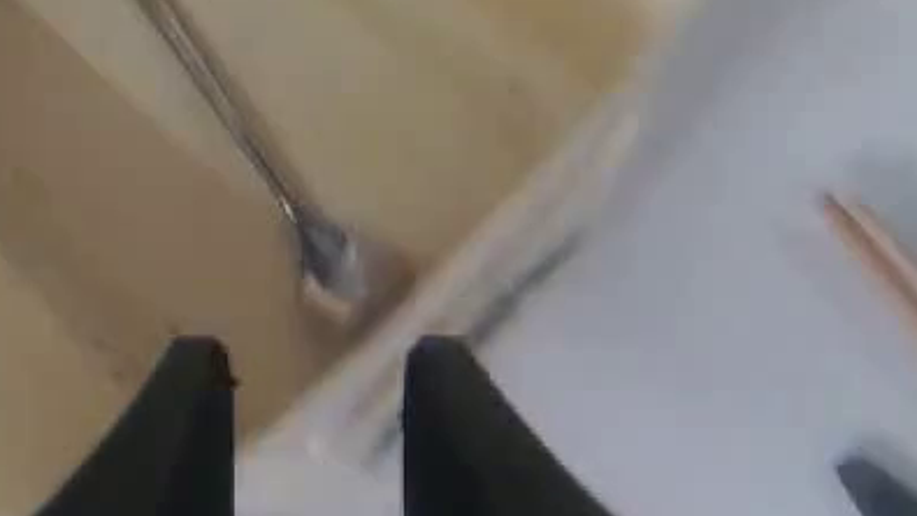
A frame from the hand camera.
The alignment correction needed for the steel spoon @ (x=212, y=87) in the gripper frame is 29 mm to the left and 42 mm down.
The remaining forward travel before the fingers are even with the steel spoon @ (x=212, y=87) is 228 mm.
